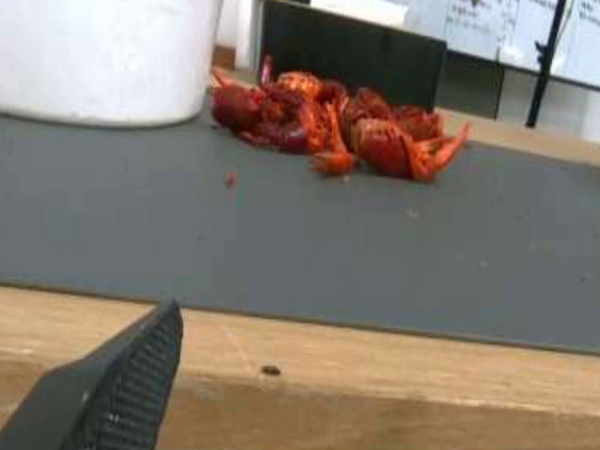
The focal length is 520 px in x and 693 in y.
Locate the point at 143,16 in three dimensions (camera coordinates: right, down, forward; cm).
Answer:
(-9.3, -9.4, 32.5)

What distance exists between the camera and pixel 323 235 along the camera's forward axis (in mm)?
249

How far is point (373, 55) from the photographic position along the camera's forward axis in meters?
0.644

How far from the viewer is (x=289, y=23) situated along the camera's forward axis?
61.8 cm

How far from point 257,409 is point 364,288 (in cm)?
7.2

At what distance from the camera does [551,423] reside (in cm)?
15.9

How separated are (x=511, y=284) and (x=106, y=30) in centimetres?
25.0

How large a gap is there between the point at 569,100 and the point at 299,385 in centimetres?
302.0

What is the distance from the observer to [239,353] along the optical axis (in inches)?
6.19

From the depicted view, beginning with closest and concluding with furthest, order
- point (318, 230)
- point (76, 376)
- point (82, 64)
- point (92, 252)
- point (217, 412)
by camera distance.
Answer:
point (76, 376) → point (217, 412) → point (92, 252) → point (318, 230) → point (82, 64)

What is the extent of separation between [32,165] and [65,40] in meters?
0.076

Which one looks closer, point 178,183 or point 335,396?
point 335,396

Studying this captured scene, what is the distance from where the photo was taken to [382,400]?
0.501 ft

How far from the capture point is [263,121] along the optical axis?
0.377 metres

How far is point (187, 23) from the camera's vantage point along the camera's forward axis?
1.155ft

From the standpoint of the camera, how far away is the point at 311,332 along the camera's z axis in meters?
0.175

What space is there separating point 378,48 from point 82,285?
0.528 metres

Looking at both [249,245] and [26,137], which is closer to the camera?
[249,245]

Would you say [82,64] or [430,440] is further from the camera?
[82,64]

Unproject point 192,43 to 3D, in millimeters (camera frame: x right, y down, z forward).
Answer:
(-72, -93, 364)

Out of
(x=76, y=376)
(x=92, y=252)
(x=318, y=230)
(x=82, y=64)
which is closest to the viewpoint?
(x=76, y=376)

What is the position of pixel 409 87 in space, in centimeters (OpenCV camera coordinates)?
(14.3, -13.3, 66.3)
